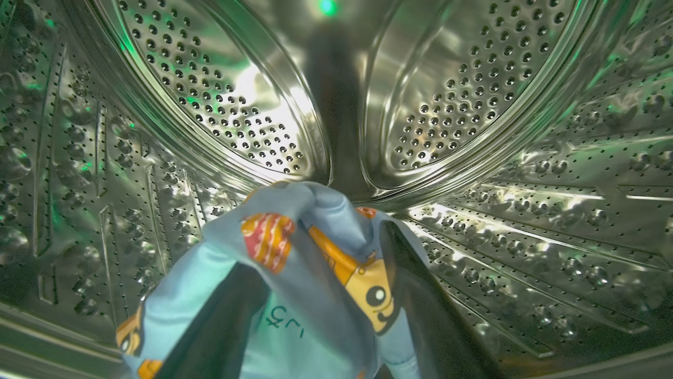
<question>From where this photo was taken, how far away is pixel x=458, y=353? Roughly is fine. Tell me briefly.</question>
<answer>Estimated at 2 in.</answer>
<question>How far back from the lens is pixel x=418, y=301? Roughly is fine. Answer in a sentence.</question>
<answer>It's 3 in away.</answer>
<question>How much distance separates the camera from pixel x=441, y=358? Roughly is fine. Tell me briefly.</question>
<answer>Approximately 2 in.</answer>
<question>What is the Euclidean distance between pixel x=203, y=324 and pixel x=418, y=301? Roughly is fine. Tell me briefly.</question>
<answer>approx 2 in</answer>
